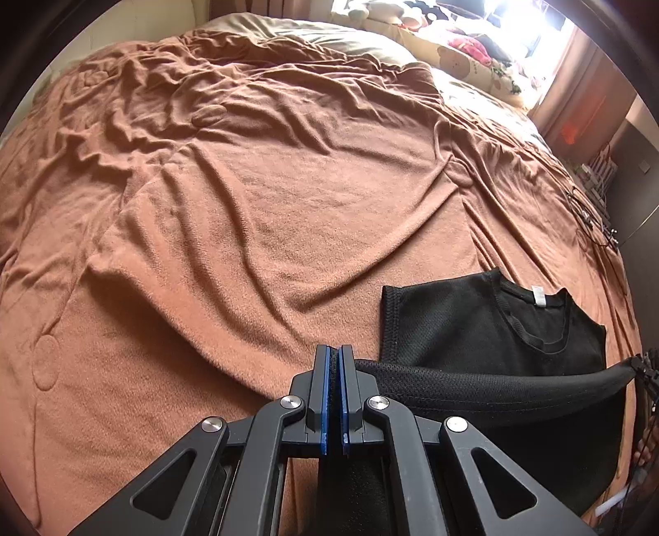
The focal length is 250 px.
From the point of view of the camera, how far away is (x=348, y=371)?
0.096 metres

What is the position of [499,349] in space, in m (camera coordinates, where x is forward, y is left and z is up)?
(0.183, -0.148, -0.055)

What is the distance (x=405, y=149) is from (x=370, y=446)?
1.184 feet

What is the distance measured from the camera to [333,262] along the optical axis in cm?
20.3

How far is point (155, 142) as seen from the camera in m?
0.242

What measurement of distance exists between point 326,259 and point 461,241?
16.1cm

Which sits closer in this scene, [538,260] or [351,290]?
[351,290]

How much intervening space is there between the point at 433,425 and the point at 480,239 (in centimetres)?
26.6

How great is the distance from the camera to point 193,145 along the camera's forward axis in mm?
248

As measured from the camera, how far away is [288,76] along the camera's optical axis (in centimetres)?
34.0

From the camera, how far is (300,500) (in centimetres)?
10.9

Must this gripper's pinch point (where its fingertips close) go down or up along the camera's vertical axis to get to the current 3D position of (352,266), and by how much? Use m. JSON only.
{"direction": "up", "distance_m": 0.050}

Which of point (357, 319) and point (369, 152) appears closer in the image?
point (357, 319)

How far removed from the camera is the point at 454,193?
299 mm

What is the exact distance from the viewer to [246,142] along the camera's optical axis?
0.271 metres

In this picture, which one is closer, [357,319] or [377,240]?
[357,319]

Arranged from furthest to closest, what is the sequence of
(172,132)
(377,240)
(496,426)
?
1. (172,132)
2. (377,240)
3. (496,426)

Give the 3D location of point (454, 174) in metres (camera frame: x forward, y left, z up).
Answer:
(0.309, -0.178, 0.160)

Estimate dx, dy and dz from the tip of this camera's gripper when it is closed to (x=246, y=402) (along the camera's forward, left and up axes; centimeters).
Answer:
(0.5, 5.1, -3.6)

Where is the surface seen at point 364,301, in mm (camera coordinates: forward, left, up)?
(190, -25, -12)

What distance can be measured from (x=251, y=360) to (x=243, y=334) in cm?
2.0

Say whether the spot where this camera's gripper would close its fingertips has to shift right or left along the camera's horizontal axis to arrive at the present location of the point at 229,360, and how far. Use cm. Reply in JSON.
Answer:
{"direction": "left", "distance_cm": 6.1}

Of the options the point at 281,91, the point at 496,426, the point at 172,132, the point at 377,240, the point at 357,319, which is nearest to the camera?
the point at 496,426

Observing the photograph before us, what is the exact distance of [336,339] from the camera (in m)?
0.169

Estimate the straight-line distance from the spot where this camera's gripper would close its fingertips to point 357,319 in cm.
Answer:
5.5

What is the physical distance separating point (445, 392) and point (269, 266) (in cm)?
14.6

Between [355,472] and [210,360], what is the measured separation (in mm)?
101
